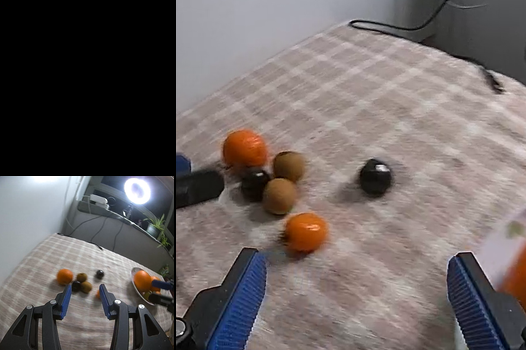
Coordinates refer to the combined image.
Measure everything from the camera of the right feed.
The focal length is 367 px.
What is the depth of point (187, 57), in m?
0.360
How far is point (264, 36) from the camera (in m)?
0.422
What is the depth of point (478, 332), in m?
0.083
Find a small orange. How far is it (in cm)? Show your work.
Location: (306, 232)
Edges: (283, 232), (327, 232)
Size in the image = 327 - 283 = 44 px
Real size ≈ 2.8 cm
Depth = focal length · real size / size in the image = 367 · 2.8 / 44 = 23.4 cm
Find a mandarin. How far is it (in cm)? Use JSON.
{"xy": [245, 147], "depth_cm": 27.1}
